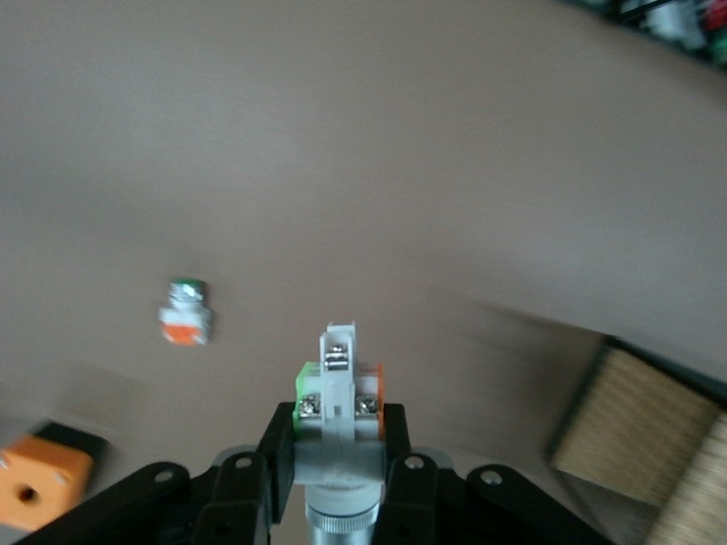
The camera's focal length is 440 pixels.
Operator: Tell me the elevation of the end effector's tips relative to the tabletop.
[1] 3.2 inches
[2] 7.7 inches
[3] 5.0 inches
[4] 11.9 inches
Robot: 4
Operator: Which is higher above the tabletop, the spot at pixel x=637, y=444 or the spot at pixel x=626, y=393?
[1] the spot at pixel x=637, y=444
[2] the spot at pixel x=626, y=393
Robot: 1
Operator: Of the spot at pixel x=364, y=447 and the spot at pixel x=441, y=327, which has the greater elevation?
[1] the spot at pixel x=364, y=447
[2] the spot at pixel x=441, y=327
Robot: 1
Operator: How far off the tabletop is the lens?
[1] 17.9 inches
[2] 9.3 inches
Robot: 1
